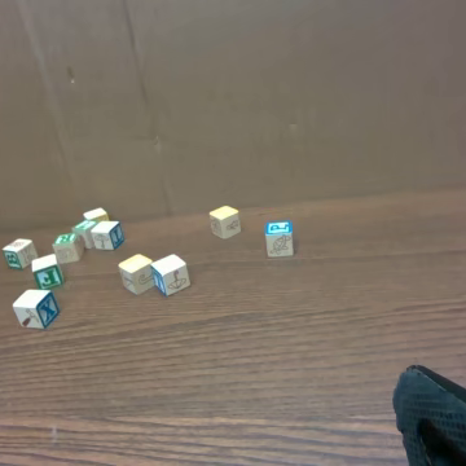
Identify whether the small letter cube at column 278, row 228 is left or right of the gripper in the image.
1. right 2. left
1
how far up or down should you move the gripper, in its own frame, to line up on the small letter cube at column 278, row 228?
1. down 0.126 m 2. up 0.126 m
1
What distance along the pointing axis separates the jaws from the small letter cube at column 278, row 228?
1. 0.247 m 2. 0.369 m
2
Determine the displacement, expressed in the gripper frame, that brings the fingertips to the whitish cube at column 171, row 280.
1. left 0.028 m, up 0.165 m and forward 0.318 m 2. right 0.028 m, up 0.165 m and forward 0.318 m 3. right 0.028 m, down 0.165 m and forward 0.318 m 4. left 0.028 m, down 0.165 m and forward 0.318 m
4
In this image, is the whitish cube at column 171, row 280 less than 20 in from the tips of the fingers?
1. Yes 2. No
1
